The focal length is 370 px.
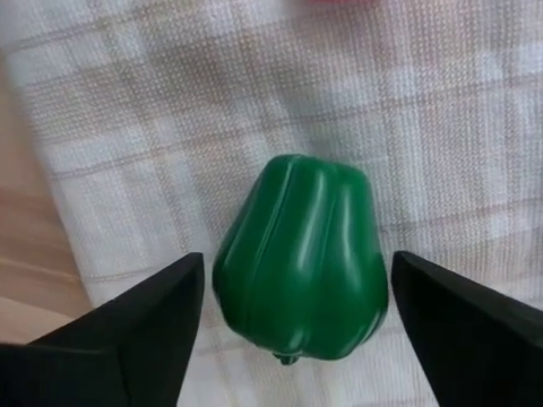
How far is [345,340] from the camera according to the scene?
0.093m

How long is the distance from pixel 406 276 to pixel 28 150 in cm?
14.2

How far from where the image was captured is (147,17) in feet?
0.335

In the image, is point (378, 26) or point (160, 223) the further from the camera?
point (160, 223)

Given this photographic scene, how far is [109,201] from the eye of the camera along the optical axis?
12.0cm

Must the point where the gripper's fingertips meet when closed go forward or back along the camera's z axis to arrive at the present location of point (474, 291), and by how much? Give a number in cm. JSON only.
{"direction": "back", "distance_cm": 3.1}

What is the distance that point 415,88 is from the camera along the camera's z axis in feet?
0.353

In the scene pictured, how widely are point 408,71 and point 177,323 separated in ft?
0.303

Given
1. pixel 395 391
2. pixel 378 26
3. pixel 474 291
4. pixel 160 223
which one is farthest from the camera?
pixel 395 391

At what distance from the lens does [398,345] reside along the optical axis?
13.6cm

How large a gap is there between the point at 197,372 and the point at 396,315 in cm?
7.9

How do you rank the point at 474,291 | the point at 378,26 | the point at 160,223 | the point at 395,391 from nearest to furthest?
1. the point at 474,291
2. the point at 378,26
3. the point at 160,223
4. the point at 395,391

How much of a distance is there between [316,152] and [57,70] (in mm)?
80

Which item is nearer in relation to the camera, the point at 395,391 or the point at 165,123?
the point at 165,123

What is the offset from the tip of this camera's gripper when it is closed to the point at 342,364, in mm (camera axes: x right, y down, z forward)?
(18, 43, 32)

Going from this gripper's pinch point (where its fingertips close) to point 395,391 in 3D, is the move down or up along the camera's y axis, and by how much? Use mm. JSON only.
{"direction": "down", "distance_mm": 56}

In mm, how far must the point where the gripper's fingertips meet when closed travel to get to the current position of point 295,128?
42

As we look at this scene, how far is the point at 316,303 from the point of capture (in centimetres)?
9.1

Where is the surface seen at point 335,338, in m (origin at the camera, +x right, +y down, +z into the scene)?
(0.016, 0.034, 0.092)

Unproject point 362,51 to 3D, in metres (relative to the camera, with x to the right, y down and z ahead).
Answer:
(0.026, -0.043, 0.105)

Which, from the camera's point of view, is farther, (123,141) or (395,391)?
(395,391)

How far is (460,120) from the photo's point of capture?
0.362 feet

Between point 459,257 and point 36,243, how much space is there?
16.7cm

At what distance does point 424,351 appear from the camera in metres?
0.089

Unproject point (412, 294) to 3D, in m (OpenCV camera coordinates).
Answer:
(0.036, 0.023, 0.093)

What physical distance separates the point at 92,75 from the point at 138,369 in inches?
3.31

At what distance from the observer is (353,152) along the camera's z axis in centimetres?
11.4
